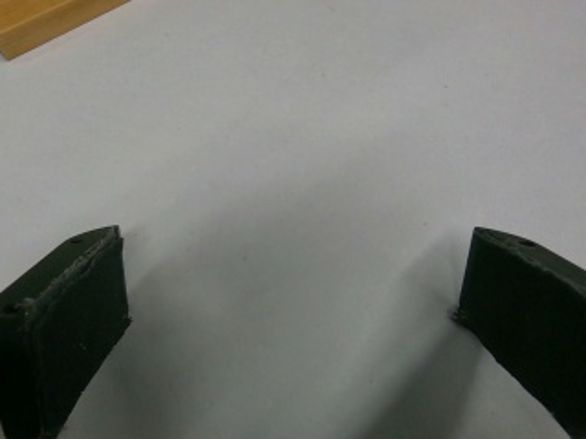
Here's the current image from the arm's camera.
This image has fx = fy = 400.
depth check: the white counter seen at (310, 119) vs the spot at (548, 269), which is farther
Tell me briefly.
=> The white counter seen at (310, 119), I'd say.
depth check: the spot at (553, 112) vs the spot at (447, 419), which is farther
Tell me briefly.
=> The spot at (553, 112), I'd say.
depth check: the spot at (533, 200) vs the spot at (41, 277), which is farther
Tell me briefly.
=> The spot at (533, 200), I'd say.
depth check: the spot at (365, 35) vs the spot at (121, 357), which is farther
Tell me briefly.
=> The spot at (365, 35), I'd say.
how far is the spot at (365, 35) from the white counter seen at (310, 119) in real life
Tell me briefly.
=> I'd say 0.048 metres.
Let me check the distance from the spot at (121, 357) to the spot at (533, 200). Tell me briefly.
=> Roughly 0.130 metres in a straight line.
Can you measure the spot at (41, 277) to the spot at (553, 112)? Tell me briefly.
=> Approximately 0.164 metres.
